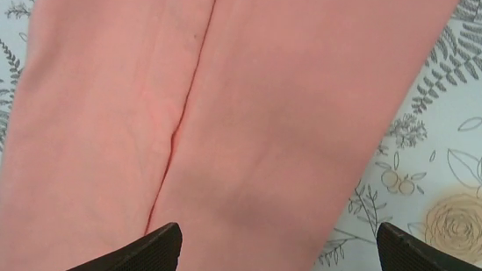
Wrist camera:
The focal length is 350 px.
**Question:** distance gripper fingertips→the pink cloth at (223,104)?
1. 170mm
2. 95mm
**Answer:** 2. 95mm

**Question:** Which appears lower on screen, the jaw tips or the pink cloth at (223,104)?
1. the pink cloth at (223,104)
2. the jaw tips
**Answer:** 2. the jaw tips

